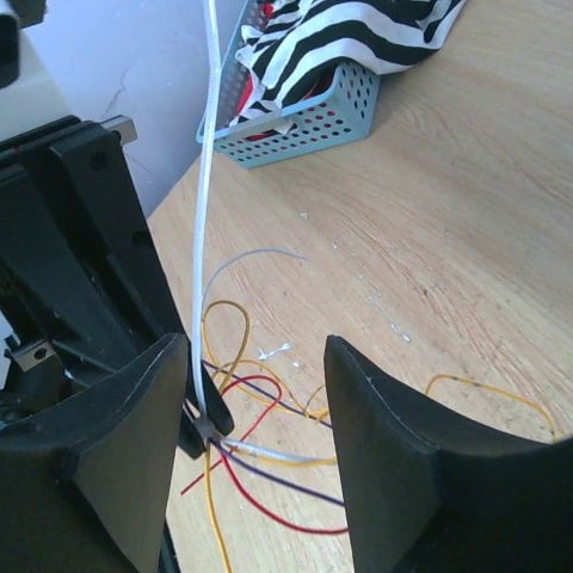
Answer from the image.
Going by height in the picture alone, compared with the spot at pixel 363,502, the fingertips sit higher.
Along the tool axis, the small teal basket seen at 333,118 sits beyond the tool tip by 36.3 centimeters.
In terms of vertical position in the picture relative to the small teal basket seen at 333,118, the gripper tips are further down.
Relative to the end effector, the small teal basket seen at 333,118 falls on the right.
